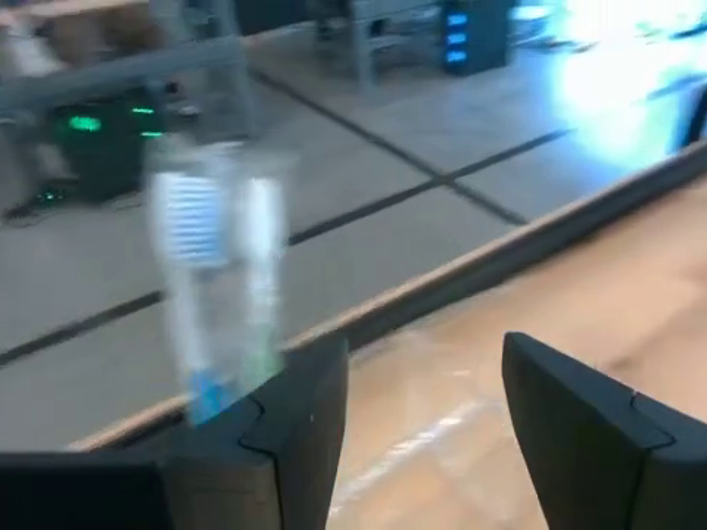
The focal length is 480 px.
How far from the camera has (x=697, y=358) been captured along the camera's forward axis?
271 millimetres

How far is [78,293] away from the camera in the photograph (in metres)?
1.957

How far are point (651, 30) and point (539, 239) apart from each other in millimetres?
4546

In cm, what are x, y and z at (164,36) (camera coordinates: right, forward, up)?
(-106.4, 276.6, 129.3)

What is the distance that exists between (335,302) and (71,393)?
34.48 inches

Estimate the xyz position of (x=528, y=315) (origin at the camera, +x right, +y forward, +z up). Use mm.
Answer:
(119, 317, -35)

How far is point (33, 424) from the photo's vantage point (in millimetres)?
1459

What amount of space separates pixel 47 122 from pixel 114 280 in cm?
94.5

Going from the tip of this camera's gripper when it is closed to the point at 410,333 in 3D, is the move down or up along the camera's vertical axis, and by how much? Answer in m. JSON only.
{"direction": "down", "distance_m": 0.026}

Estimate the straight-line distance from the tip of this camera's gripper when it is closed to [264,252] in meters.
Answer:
0.088

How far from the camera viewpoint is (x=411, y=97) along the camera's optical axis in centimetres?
331.8

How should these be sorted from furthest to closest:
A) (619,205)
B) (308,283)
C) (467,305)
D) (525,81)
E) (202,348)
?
1. (525,81)
2. (308,283)
3. (619,205)
4. (467,305)
5. (202,348)

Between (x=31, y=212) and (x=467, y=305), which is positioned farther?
(x=31, y=212)

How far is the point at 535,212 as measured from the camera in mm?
2009

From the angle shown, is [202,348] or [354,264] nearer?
[202,348]

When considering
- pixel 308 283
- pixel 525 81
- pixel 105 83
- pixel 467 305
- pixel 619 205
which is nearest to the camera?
pixel 467 305

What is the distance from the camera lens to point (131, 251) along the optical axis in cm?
216.2

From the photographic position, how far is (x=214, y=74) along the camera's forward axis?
10.908 ft

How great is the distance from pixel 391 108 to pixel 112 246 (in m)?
1.926

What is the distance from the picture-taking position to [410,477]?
0.237 metres

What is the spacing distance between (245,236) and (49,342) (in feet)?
6.229

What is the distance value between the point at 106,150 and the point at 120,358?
1.343 metres

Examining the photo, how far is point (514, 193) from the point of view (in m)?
2.152

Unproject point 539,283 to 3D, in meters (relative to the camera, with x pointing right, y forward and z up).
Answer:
(0.137, 0.342, -0.014)

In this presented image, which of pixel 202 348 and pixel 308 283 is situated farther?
pixel 308 283

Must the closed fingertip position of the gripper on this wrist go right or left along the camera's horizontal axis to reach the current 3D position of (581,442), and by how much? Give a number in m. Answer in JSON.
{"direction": "right", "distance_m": 0.017}

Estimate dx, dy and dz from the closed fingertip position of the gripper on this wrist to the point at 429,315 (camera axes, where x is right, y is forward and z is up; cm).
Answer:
(3.4, 21.4, -1.5)
